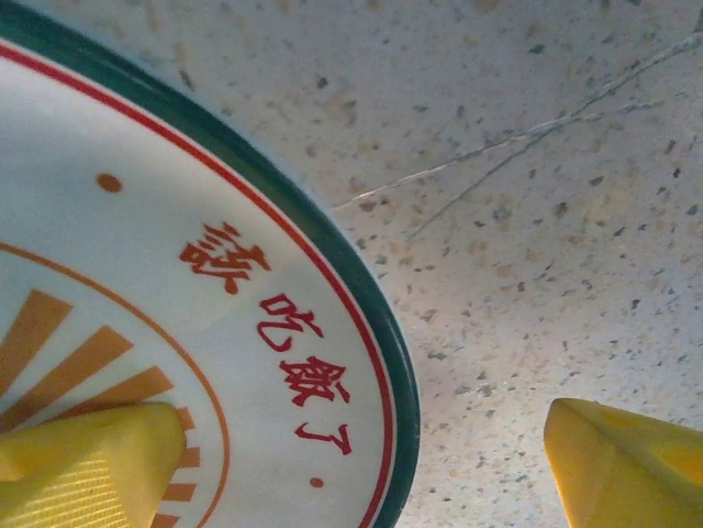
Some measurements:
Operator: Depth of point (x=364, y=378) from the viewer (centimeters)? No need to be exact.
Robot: 9 cm
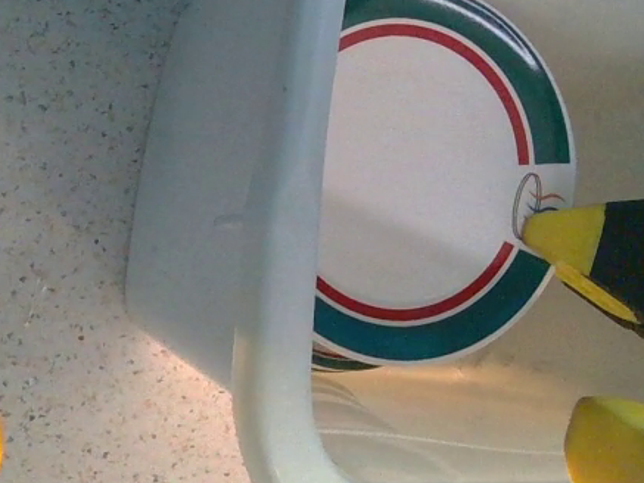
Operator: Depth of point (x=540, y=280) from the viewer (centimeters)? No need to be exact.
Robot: 30 cm
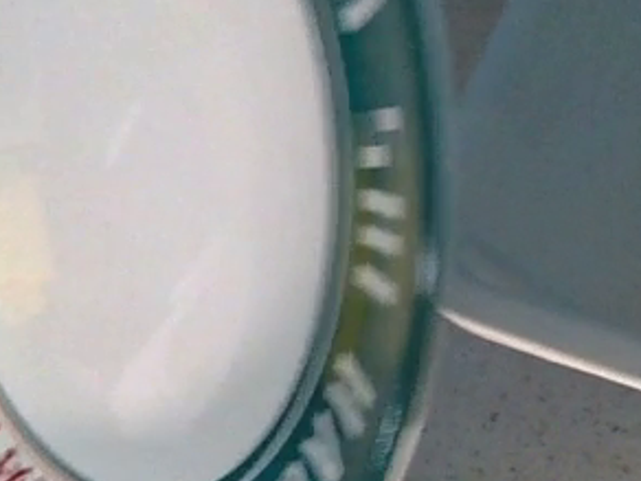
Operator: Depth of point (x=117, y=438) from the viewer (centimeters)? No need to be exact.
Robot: 17 cm
